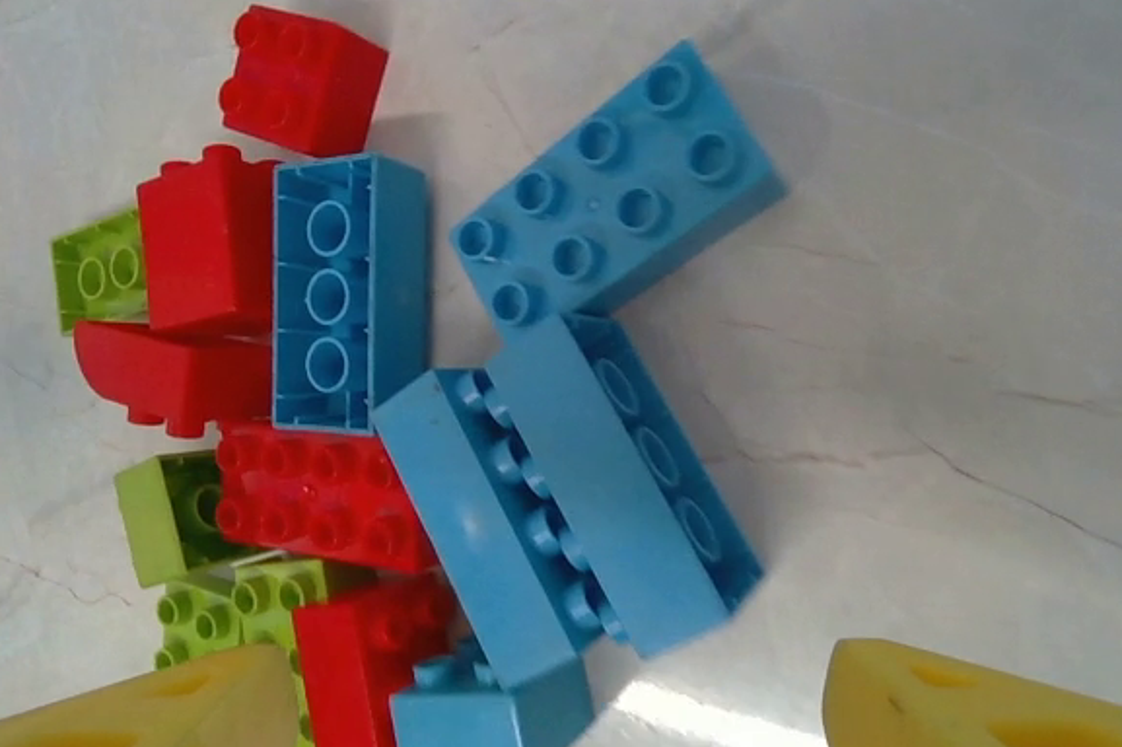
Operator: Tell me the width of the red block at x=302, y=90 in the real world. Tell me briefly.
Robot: About 35 mm, judging by the image.
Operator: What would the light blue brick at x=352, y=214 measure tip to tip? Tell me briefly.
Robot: Estimated 63 mm.
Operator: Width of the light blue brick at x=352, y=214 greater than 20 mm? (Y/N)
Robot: Y.
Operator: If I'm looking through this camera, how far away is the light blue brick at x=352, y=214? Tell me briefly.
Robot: Estimated at 175 mm.
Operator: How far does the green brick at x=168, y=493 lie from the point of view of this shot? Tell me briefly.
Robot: Looks like 194 mm.
